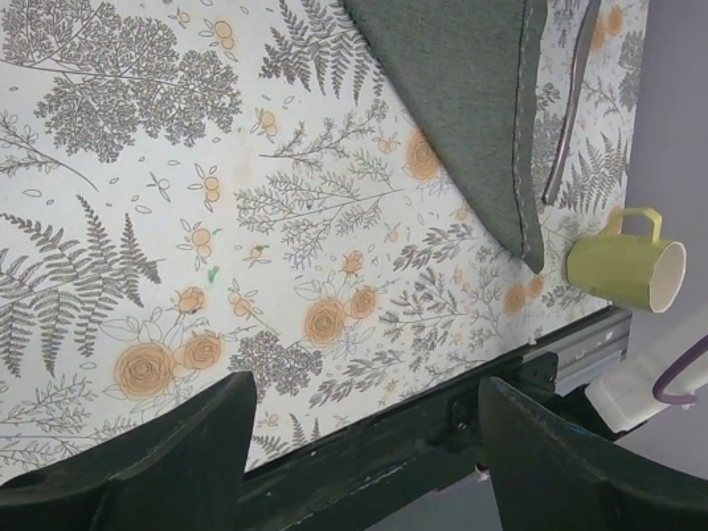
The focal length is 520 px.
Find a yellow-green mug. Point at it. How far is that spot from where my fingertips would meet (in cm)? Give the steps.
Where the fingertips would meet: pixel (364, 385), depth ≈ 14.9 cm
Yellow-green mug: pixel (637, 272), depth ≈ 55.8 cm
Forward = object depth - fingertip depth = 55.8 - 14.9 = 40.9 cm
Right of the fingertips ≈ 29.1 cm
Down from the fingertips ≈ -7.3 cm
Distance = √(forward² + right² + down²) = √(40.9² + 29.1² + (-7.3)²) = 50.7 cm
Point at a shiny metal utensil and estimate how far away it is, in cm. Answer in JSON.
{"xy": [586, 29], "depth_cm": 55.3}
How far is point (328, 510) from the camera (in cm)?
49.9
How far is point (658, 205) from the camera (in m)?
0.71
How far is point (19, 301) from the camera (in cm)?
29.7
